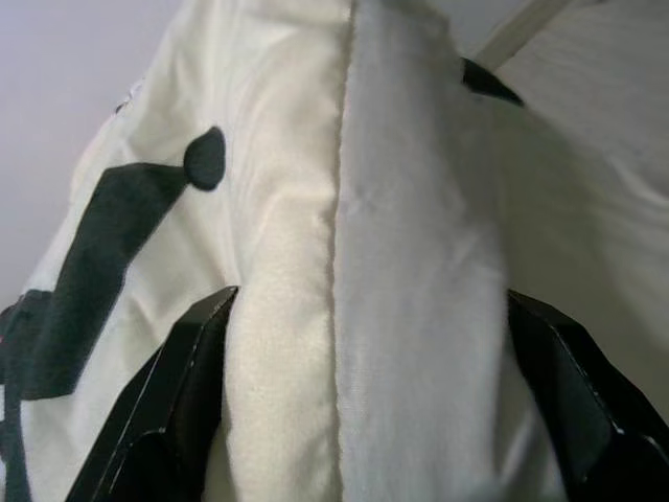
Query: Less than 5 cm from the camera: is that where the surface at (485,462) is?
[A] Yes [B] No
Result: [B] No
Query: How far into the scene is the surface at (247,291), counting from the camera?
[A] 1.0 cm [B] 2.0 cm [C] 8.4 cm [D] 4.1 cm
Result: [C] 8.4 cm
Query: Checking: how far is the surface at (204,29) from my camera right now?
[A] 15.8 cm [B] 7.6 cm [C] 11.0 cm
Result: [A] 15.8 cm
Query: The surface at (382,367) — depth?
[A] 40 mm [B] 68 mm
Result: [B] 68 mm
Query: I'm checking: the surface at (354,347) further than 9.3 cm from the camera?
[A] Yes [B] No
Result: [B] No
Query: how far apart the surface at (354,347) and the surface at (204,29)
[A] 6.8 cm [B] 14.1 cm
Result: [B] 14.1 cm
